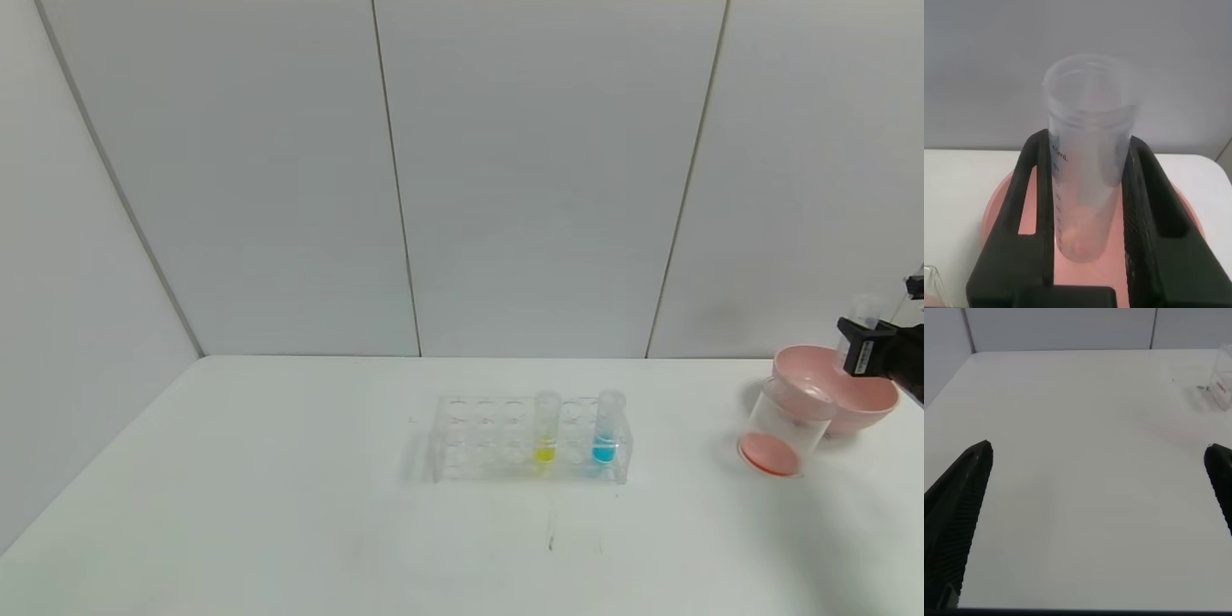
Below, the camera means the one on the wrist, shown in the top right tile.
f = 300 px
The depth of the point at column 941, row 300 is 219 millimeters.
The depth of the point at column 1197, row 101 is 305 millimeters.
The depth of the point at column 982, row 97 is 271 millimeters.
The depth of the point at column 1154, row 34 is 245 millimeters.
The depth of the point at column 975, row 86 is 262 millimeters.
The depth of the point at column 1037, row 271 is 71 millimeters.
